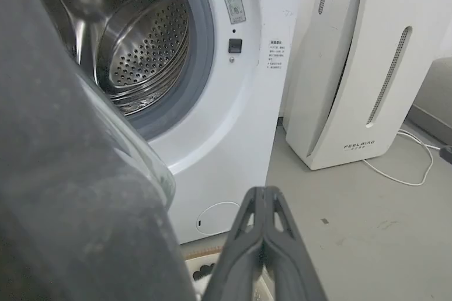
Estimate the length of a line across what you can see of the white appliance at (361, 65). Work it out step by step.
Actual span ≈ 41.1 cm
Edges: (301, 46), (420, 84)
Apparent span = √((420 - 301)² + (84 - 46)²) = 125 px
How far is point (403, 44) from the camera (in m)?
0.801
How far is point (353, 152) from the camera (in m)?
1.055
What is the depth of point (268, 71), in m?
0.498
